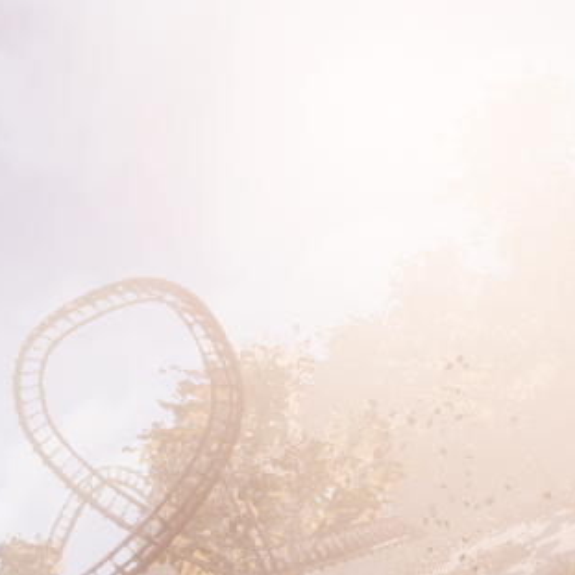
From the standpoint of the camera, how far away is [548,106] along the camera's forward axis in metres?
67.4

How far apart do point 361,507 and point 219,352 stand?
536 inches

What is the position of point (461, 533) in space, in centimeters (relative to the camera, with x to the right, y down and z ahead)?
(1608, 2392, 6213)

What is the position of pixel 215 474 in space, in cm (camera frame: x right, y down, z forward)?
(-348, 833, 2653)

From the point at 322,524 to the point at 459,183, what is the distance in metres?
47.3

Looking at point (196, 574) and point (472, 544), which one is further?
point (472, 544)

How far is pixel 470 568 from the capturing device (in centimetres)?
4556

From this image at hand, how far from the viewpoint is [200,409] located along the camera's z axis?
37068 mm

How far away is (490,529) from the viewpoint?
58.9 m

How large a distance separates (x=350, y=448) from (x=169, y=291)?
1506cm

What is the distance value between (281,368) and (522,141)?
42949 millimetres

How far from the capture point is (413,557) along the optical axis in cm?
6471

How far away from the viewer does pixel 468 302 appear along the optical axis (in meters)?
68.2

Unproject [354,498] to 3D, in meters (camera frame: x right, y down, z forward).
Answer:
(3.34, 11.91, 34.99)

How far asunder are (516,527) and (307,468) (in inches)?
1257

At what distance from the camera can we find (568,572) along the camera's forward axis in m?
37.1

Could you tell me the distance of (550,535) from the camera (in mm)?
48632

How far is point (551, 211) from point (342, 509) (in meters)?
37.7

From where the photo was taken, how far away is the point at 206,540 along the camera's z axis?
34.7 metres

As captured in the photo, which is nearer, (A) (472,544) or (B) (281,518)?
(B) (281,518)
